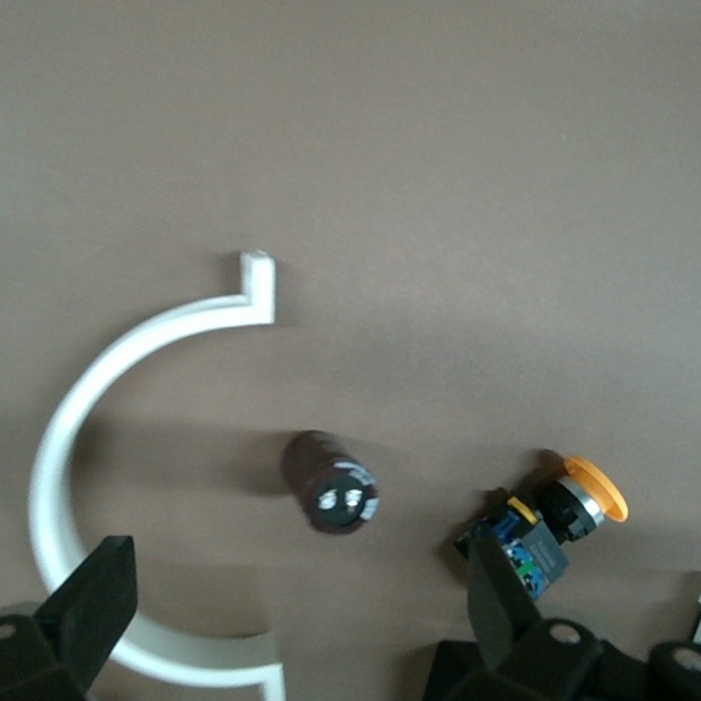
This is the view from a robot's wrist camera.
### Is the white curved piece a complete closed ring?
No, it is an open C-shaped arc with a gap on one side.

### Say how far the tool tip is from the capacitor at [333, 482]. (in cm)
4.8

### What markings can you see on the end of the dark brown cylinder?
Its black end has two shiny silver terminals on it.

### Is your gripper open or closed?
It is open.

